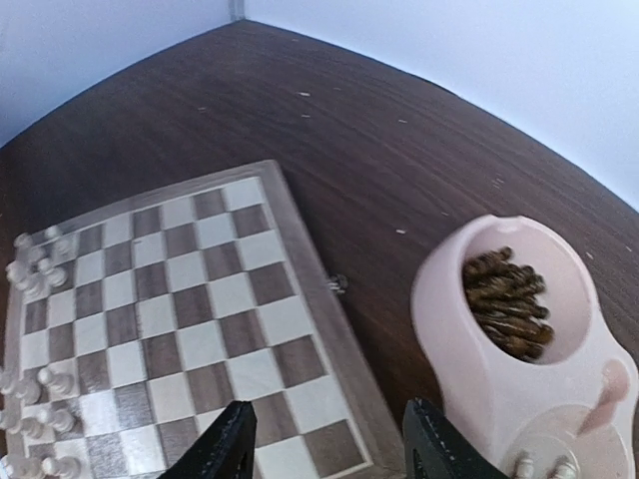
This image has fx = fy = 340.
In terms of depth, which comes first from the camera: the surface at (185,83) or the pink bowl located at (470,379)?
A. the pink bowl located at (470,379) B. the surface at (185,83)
A

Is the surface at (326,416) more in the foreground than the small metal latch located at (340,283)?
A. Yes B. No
A

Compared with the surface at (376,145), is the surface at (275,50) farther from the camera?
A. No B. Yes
B

